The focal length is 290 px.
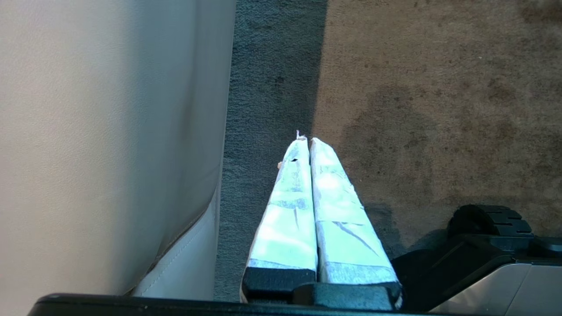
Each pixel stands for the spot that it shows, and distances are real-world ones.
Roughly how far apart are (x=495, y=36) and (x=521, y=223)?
0.318m

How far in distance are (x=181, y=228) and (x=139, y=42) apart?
0.154 meters

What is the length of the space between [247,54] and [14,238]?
1.494ft

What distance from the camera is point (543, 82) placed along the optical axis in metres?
0.496

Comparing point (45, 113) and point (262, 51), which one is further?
point (262, 51)

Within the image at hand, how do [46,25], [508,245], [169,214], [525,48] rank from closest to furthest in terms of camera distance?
1. [46,25]
2. [169,214]
3. [508,245]
4. [525,48]

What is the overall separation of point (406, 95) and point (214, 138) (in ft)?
1.281

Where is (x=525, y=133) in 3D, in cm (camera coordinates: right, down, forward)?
(44.1, -5.8, 51.0)

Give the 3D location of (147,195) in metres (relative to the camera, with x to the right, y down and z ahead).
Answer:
(-0.067, 0.016, 0.141)

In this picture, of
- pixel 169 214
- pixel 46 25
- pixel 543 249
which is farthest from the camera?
pixel 543 249

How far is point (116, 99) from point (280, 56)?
427 mm

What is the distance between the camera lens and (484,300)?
29.8 centimetres

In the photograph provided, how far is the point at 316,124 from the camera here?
0.521 m

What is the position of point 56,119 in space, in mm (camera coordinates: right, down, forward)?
(-87, -18, 109)

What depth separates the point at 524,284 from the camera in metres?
0.292

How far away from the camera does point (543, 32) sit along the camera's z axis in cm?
48.5

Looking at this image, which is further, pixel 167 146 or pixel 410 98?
pixel 410 98

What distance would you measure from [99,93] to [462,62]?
569mm

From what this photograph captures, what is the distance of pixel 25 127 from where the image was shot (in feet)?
0.351

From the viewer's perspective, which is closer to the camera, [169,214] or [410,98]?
[169,214]

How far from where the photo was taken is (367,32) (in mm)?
494

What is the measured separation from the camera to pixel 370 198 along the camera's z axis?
53.9cm

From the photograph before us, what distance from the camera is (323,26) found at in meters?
0.495
